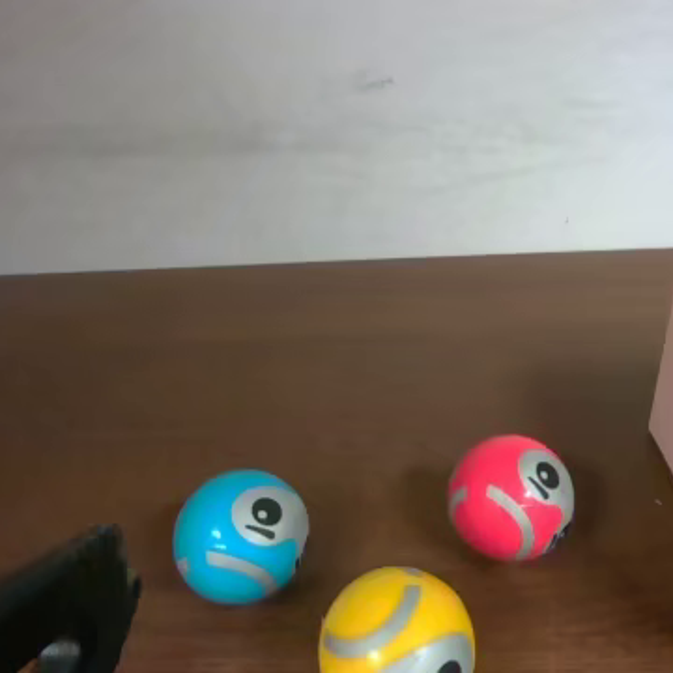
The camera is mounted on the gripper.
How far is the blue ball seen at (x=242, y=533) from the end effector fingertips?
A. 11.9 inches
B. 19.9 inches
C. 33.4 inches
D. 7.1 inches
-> D. 7.1 inches
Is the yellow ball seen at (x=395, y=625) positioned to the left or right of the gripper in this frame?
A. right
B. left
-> B. left
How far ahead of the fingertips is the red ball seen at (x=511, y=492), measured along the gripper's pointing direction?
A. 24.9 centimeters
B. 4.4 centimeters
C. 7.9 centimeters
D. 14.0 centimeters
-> D. 14.0 centimeters
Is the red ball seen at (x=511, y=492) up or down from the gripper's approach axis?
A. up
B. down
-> B. down
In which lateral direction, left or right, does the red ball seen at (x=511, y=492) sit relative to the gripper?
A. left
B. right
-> B. right
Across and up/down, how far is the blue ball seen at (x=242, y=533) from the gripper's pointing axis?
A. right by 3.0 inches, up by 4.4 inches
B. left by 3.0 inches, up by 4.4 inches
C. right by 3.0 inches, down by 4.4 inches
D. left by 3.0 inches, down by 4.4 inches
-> D. left by 3.0 inches, down by 4.4 inches
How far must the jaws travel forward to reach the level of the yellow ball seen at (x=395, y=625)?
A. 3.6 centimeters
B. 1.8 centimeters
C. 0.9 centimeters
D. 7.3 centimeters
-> D. 7.3 centimeters
